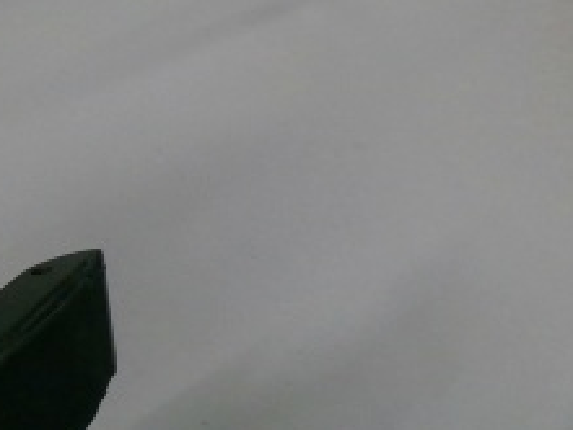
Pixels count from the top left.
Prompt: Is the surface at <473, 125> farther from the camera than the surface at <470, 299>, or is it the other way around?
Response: surface at <473, 125>

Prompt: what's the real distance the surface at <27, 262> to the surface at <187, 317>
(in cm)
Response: 4.6

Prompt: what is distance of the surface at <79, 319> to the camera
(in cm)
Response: 8.2

